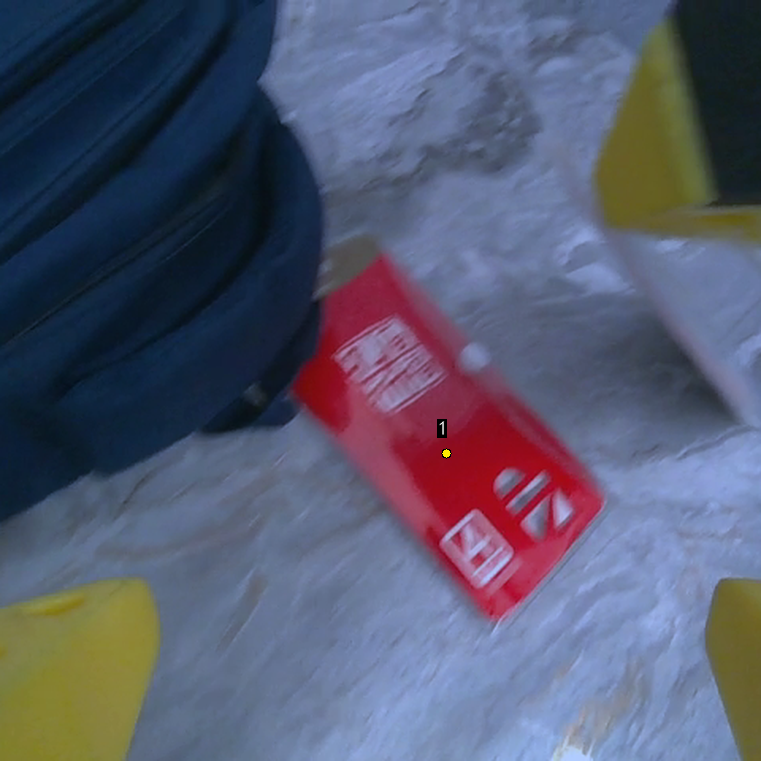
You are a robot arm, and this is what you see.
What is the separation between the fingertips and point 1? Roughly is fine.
15 centimetres
